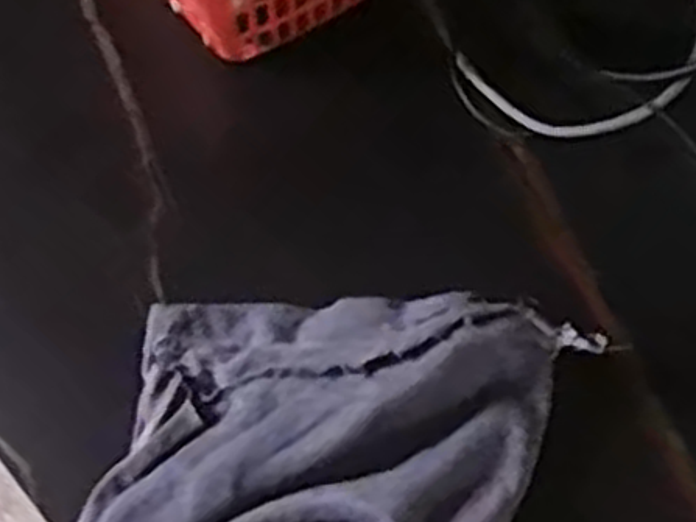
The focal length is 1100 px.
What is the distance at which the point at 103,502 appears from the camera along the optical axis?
0.427 metres

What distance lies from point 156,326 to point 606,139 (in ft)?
0.704

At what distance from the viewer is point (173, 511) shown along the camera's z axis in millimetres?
422

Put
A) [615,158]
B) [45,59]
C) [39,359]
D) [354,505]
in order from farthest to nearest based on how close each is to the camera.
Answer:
[39,359]
[45,59]
[615,158]
[354,505]

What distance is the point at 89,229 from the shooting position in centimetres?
70.3

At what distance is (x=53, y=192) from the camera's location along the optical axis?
681mm

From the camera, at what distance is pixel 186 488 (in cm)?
42.6

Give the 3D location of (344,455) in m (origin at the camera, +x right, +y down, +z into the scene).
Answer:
(-0.001, 0.076, 0.426)

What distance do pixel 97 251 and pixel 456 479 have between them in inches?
14.49

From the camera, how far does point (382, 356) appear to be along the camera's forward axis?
43.3cm

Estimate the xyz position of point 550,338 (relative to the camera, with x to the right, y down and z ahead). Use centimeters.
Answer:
(8.0, 3.1, 43.1)

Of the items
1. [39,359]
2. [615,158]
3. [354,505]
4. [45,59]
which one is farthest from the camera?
[39,359]

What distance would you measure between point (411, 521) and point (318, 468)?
0.042 metres

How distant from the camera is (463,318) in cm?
42.9

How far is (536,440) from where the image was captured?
0.424 meters

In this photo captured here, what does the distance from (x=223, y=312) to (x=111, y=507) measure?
9.5 centimetres

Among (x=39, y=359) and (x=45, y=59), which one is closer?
(x=45, y=59)

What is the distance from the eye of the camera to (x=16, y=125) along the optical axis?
0.658 meters

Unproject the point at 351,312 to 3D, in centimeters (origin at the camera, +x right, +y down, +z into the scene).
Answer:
(0.1, 2.2, 45.7)

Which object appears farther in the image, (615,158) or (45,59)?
(45,59)

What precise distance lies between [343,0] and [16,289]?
299 mm

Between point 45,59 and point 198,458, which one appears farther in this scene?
point 45,59

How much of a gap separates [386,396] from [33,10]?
34.4cm
